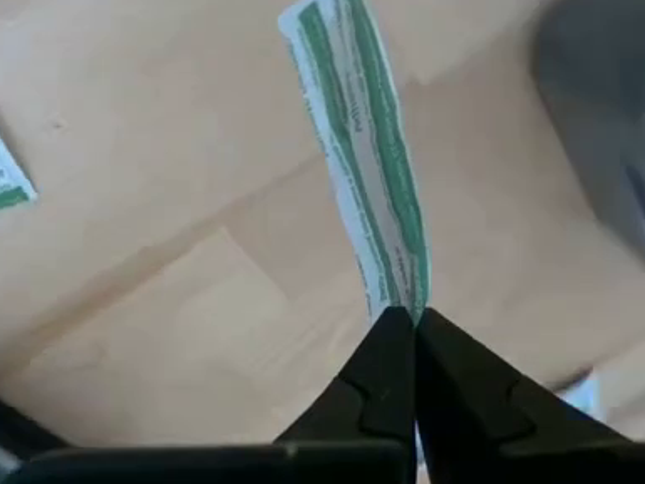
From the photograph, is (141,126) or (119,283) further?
(119,283)

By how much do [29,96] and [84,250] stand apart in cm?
5.7

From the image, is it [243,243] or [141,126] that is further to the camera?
[243,243]

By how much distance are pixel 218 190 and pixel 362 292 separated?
0.08 meters

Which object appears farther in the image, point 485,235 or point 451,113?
point 485,235

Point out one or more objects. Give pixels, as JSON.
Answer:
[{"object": "green-striped strip wrapper", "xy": [361, 126]}]

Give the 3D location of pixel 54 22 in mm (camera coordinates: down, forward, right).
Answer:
(-65, 164, -80)

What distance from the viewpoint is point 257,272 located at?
0.22m

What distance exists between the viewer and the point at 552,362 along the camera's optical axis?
280 millimetres

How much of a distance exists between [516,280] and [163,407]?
17.0cm

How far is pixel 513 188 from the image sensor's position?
0.22 meters

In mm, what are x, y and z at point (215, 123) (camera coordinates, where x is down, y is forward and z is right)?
(-41, 189, -37)

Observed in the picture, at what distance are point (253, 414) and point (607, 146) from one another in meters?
0.20

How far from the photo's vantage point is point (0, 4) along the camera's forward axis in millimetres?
160

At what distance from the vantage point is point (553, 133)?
0.703 feet

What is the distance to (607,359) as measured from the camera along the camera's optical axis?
0.942ft

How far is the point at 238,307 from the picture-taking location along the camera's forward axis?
0.744 feet

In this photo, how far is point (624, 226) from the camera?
24.5 cm
